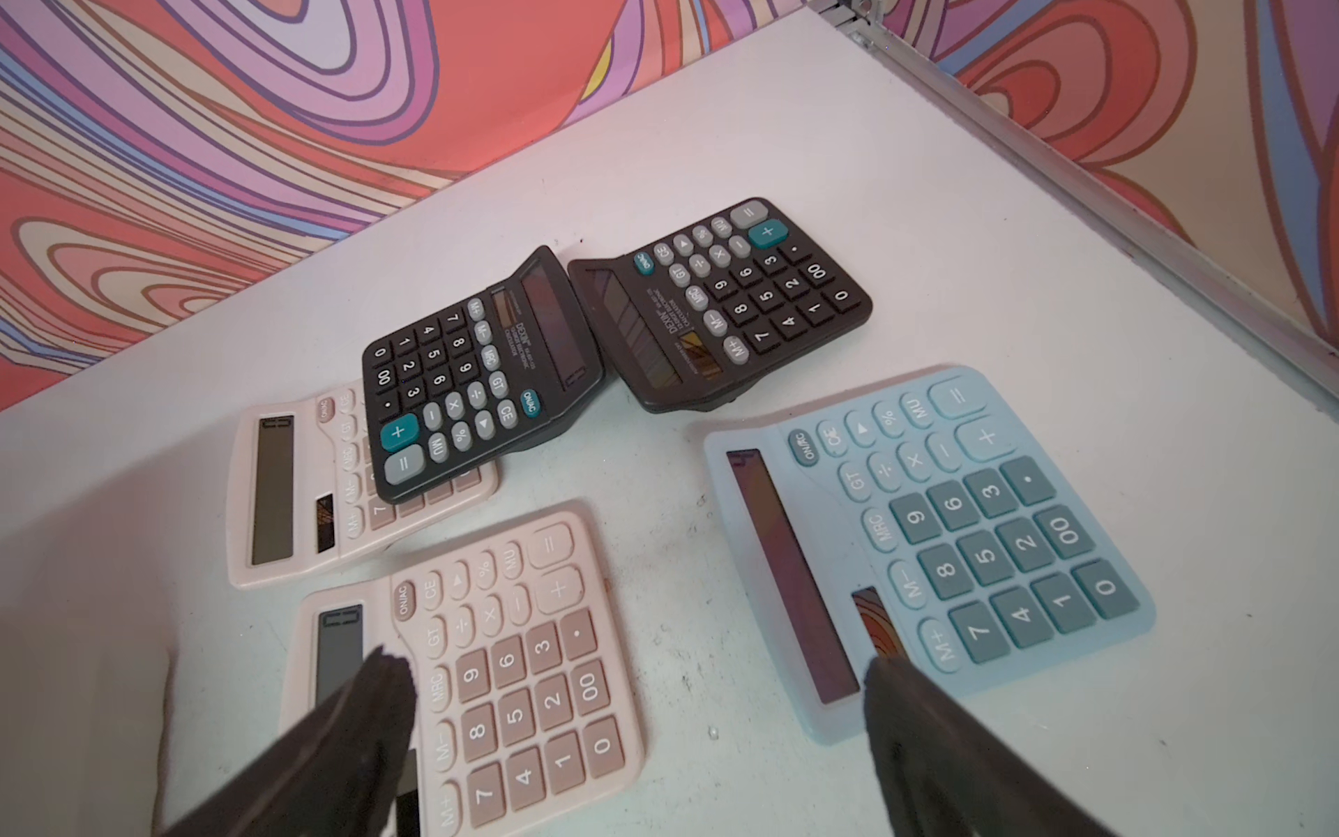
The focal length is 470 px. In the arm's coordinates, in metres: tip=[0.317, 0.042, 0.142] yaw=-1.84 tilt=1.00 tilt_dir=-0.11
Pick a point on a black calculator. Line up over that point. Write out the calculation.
Black calculator: at (470, 376)
Spot straight below the gripper: (720, 697)
Offset right in the image ~ -0.140 m
Offset up in the image ~ 0.163 m
Image right, in the arm's axes = (cos(yaw), sin(yaw)) = (cos(-1.84), sin(-1.84)) = (-0.266, -0.964)
Image up, in the arm's axes = (-sin(yaw), cos(yaw)) = (0.964, -0.266)
Move = offset right * image right + offset up * image up = -0.140 * (-0.266, -0.964) + 0.163 * (0.964, -0.266) = (0.194, 0.092) m
New position = tip + move = (0.317, 0.042) + (0.194, 0.092) = (0.511, 0.134) m
Length of the move = sqrt(0.194**2 + 0.092**2) = 0.215 m
Already lined up (within 0.02 m)? 0.215 >= 0.02, so no
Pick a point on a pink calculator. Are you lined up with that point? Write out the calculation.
Pink calculator: at (303, 480)
Spot straight below the gripper: (720, 697)
Offset right in the image ~ -0.252 m
Offset up in the image ~ 0.111 m
Image right, in the arm's axes = (cos(yaw), sin(yaw)) = (cos(-1.84), sin(-1.84)) = (-0.266, -0.964)
Image up, in the arm's axes = (-sin(yaw), cos(yaw)) = (0.964, -0.266)
Move = offset right * image right + offset up * image up = -0.252 * (-0.266, -0.964) + 0.111 * (0.964, -0.266) = (0.174, 0.213) m
New position = tip + move = (0.317, 0.042) + (0.174, 0.213) = (0.491, 0.255) m
Length of the move = sqrt(0.174**2 + 0.213**2) = 0.275 m
Lined up (within 0.02 m)? 0.275 >= 0.02, so no
